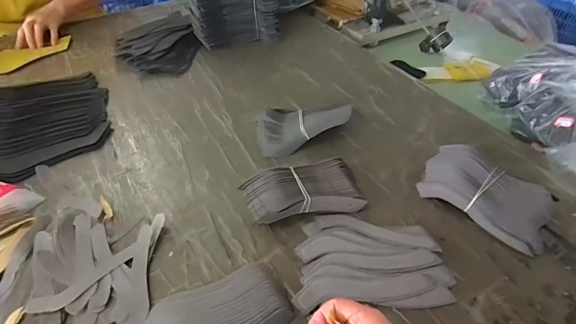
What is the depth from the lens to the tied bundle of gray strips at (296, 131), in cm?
64.1
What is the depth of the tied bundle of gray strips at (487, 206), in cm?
53.1
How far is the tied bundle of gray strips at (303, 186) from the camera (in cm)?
53.7
